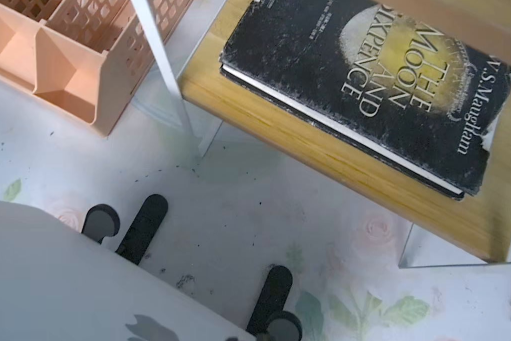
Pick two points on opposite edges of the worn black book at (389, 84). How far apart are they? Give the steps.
Real span ≈ 20.9 cm
Edges: (246, 8), (486, 135)
Span in the image = √((486 - 246)² + (135 - 8)²) = 272 px
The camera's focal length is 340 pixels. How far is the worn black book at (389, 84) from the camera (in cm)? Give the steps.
Distance = focal length × real span / span in the image = 340 × 20.9 / 272 = 26.1 cm
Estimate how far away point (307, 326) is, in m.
0.389
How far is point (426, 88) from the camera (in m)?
0.267
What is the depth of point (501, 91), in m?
0.268
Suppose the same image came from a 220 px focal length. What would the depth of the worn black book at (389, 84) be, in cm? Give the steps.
Distance = focal length × real span / span in the image = 220 × 20.9 / 272 = 16.9 cm
